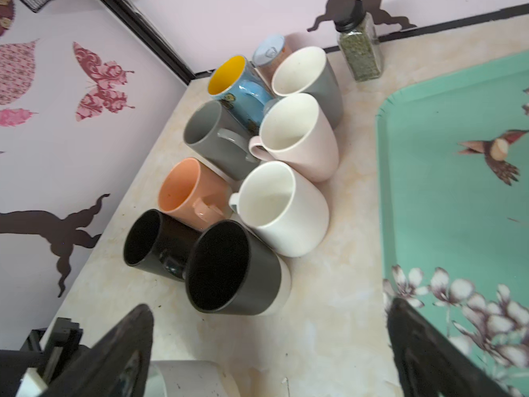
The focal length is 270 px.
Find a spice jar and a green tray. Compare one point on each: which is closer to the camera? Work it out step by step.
Spice jar: at (357, 41), depth ≈ 36.6 cm
Green tray: at (518, 291), depth ≈ 21.5 cm
Compare the depths: 21.5 < 36.6
Answer: green tray
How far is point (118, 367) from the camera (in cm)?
7.4
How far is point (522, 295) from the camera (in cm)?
21.3
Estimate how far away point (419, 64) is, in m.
0.381
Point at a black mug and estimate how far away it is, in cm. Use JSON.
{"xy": [159, 241], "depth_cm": 36.4}
